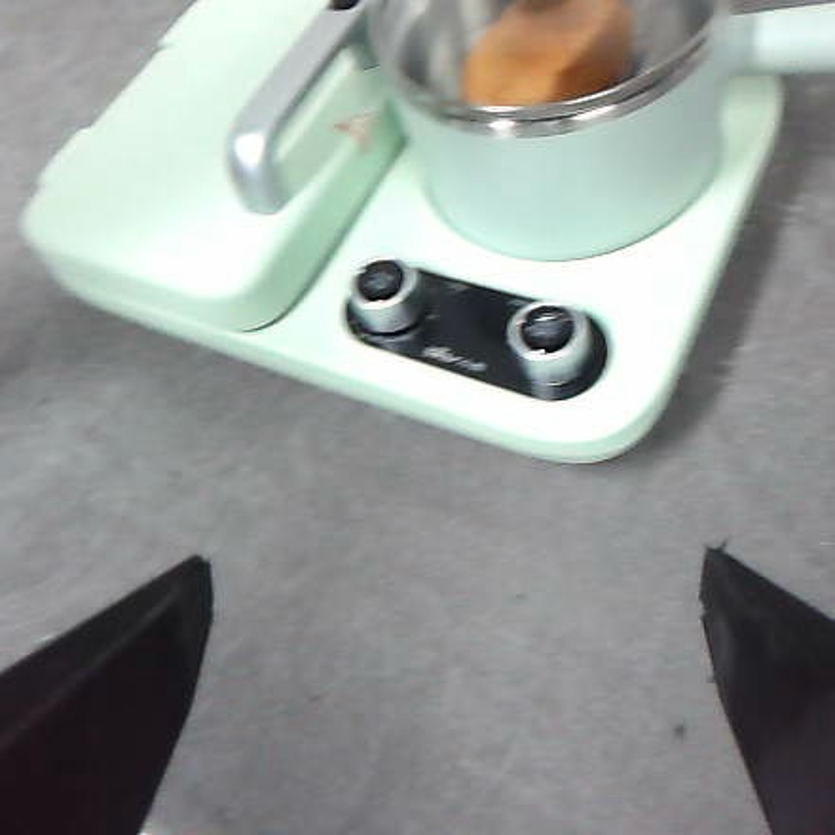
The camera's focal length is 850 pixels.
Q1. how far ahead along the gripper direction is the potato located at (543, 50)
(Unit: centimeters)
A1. 29.0 centimeters or so.

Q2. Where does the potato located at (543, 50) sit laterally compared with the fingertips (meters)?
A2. My estimate is 0.037 meters to the right.

